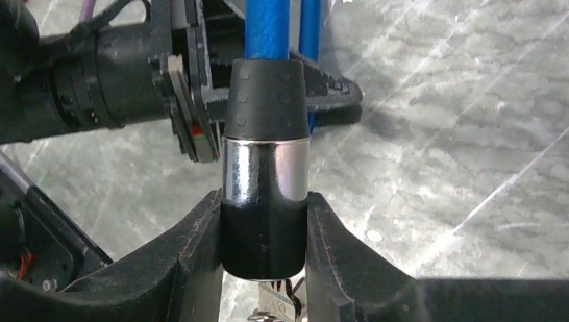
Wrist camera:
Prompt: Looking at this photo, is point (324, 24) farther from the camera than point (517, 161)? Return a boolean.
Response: true

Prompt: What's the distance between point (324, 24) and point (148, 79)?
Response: The actual distance between point (324, 24) and point (148, 79) is close to 0.115 m.

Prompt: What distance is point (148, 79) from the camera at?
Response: The estimated depth of point (148, 79) from the camera is 0.234 m.

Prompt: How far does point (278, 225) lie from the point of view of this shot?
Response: In this image, the depth of point (278, 225) is roughly 0.122 m.

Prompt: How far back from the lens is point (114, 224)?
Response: From the lens, point (114, 224) is about 0.381 m away.

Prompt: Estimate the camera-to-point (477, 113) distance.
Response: Relative to the camera, point (477, 113) sits at a depth of 0.229 m.

